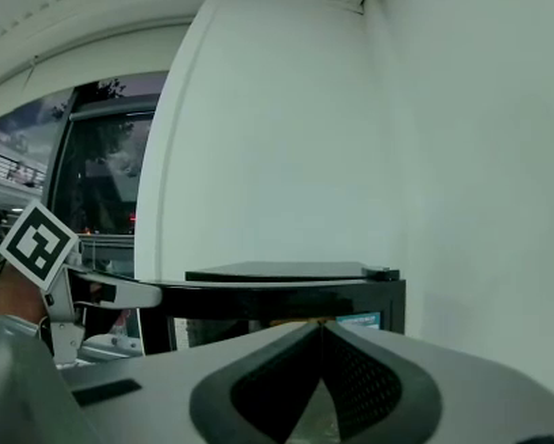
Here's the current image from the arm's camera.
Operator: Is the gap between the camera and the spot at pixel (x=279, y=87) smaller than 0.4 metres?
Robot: No
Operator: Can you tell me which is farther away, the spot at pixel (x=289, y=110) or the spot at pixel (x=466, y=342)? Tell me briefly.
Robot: The spot at pixel (x=289, y=110), by depth.
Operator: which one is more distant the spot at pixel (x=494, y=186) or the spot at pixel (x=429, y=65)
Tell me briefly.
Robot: The spot at pixel (x=429, y=65) is further away.
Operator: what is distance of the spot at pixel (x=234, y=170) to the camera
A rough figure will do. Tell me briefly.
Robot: About 0.78 metres.
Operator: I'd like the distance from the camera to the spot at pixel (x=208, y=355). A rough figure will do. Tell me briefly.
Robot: The spot at pixel (x=208, y=355) sits about 0.08 metres away.
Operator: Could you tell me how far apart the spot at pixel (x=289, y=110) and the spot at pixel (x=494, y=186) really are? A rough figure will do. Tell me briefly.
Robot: Straight line: 0.79 metres.
